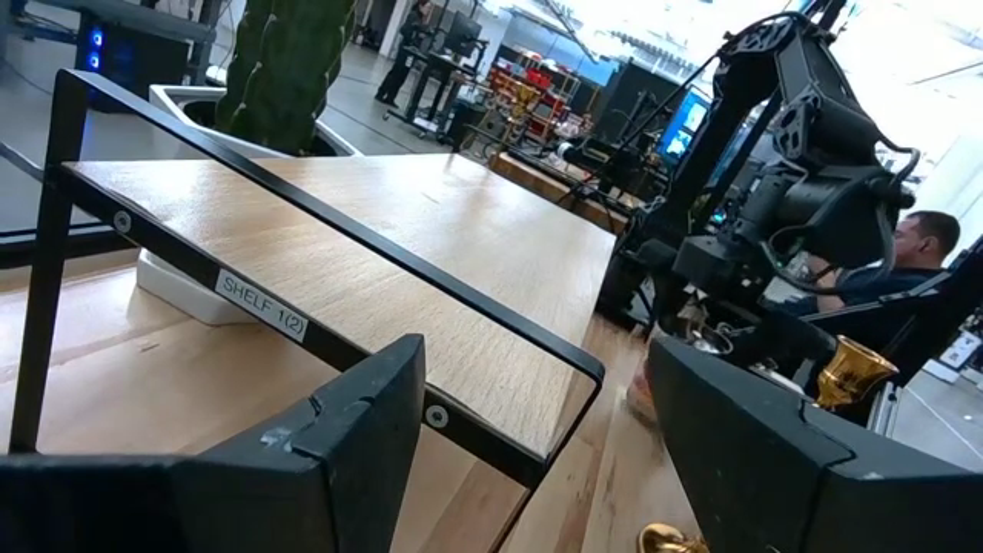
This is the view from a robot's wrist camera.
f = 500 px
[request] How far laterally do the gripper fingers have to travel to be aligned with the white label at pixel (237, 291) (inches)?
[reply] Left: 3.9 inches.
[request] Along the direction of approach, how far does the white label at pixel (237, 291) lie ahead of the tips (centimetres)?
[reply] 6.0 centimetres.
